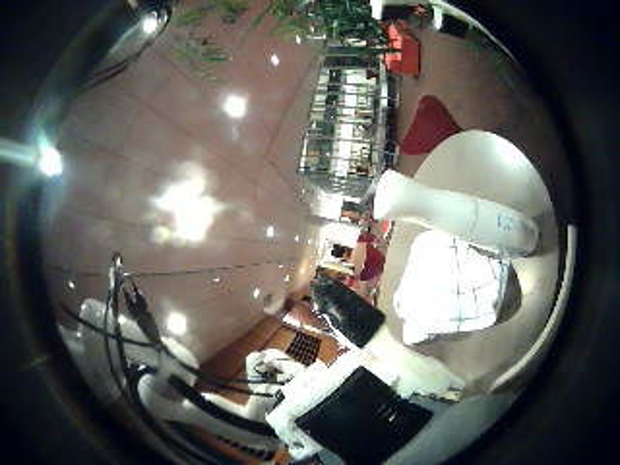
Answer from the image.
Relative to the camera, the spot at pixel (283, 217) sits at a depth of 436 centimetres.
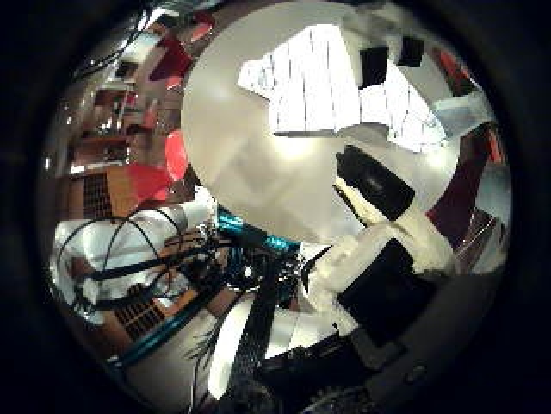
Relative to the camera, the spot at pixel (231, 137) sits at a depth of 33 centimetres.
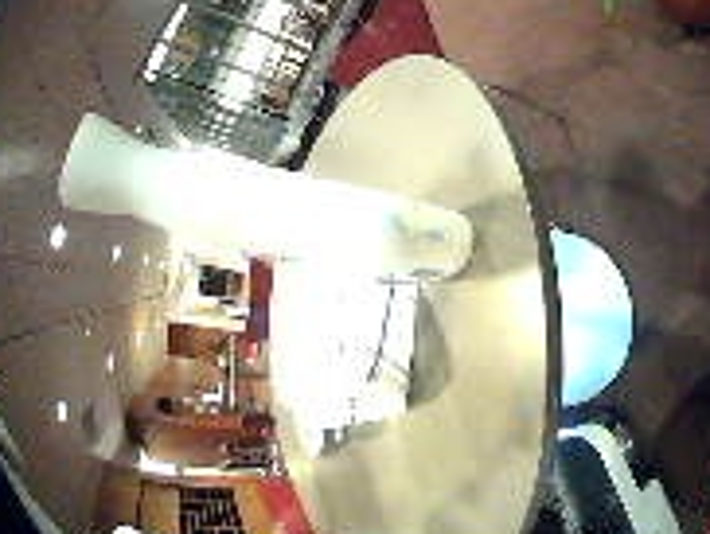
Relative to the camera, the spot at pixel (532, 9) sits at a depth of 99 centimetres.
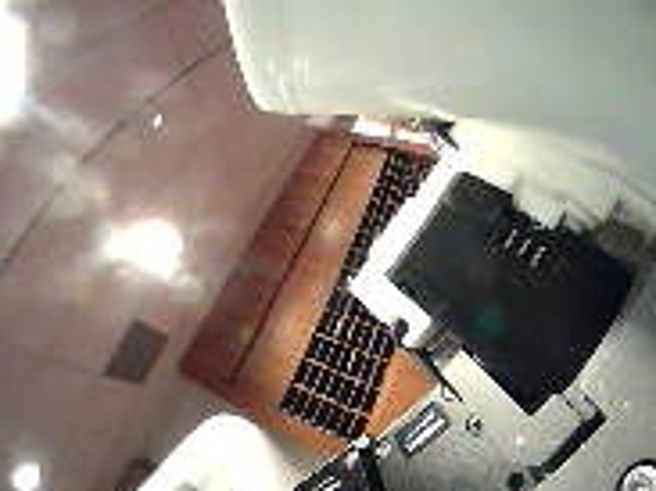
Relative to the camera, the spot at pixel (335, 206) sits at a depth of 367 centimetres.
